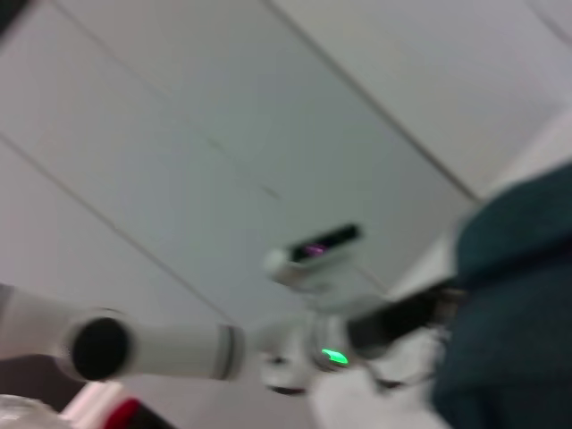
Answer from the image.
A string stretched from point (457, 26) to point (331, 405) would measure 0.60 m.
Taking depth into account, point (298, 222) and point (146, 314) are 0.47 m apart.
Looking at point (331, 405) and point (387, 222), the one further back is point (387, 222).
